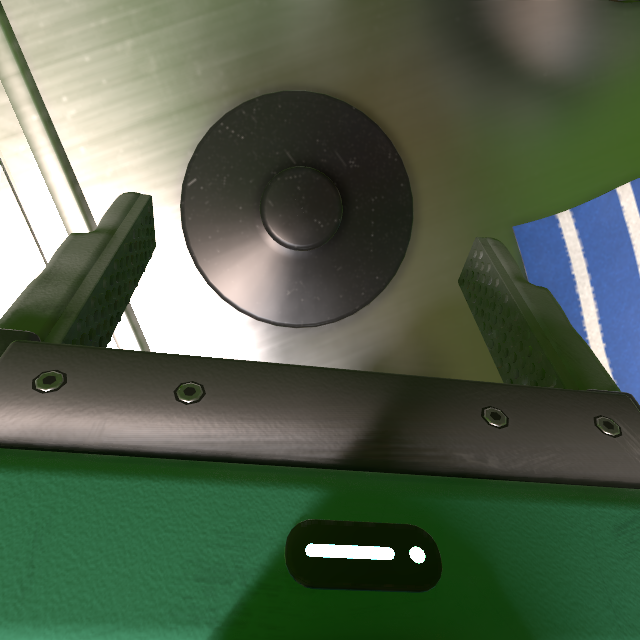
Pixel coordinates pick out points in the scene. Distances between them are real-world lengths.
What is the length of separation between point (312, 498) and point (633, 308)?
37.0 cm

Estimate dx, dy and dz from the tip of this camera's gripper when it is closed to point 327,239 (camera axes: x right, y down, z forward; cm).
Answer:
(0.6, -2.1, 11.6)

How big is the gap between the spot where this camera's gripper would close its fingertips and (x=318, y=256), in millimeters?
128

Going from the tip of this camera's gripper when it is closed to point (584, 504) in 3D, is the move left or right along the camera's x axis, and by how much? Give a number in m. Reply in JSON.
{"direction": "right", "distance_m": 0.039}

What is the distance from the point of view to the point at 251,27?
0.973 feet

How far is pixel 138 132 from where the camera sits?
295mm

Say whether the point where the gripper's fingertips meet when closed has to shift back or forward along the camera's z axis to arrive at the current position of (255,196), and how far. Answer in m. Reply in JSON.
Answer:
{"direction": "forward", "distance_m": 0.119}

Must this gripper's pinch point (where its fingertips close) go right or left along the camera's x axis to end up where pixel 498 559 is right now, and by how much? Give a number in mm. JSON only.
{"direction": "right", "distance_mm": 24}

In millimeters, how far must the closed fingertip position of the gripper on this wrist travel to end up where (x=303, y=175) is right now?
124

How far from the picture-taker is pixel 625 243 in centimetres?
33.8

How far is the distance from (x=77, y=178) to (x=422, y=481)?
306mm

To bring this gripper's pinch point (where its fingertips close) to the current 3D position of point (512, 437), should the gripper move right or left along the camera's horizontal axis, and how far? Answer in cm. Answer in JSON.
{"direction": "right", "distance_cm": 3.3}

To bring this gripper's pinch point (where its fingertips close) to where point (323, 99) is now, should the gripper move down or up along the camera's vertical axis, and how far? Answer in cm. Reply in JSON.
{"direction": "up", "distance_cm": 10.8}

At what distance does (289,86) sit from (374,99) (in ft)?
0.188

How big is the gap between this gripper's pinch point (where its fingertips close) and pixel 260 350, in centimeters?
16.7

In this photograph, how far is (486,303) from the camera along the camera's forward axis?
0.148 m

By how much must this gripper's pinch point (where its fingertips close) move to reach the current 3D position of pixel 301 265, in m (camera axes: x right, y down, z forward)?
(-0.010, -0.006, 0.127)

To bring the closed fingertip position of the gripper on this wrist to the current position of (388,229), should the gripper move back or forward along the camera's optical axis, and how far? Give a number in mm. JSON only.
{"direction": "forward", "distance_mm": 132}

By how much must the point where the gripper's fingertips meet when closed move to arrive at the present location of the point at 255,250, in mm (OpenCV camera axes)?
(-39, -15, 123)

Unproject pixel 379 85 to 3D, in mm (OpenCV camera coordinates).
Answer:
(40, -157, 309)
